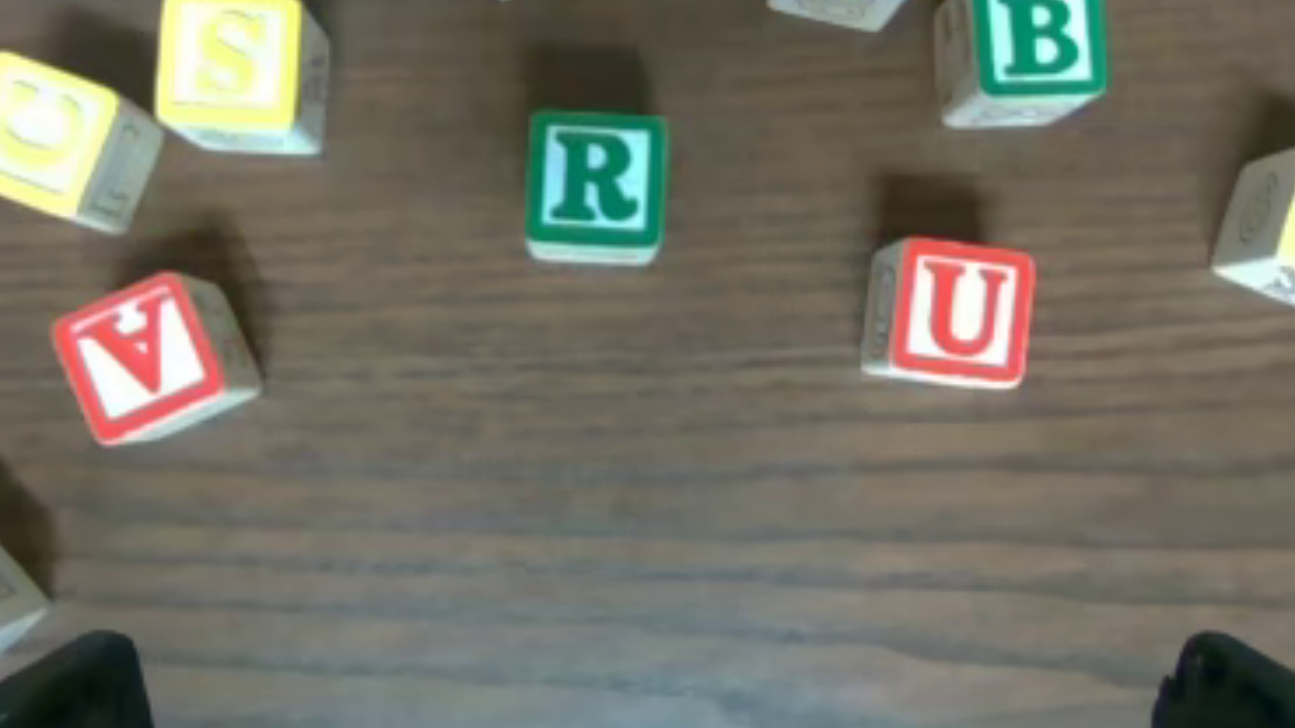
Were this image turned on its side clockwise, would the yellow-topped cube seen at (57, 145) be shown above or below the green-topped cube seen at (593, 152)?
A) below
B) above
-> B
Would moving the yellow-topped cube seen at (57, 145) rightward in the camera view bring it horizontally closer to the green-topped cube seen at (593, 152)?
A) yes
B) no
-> A
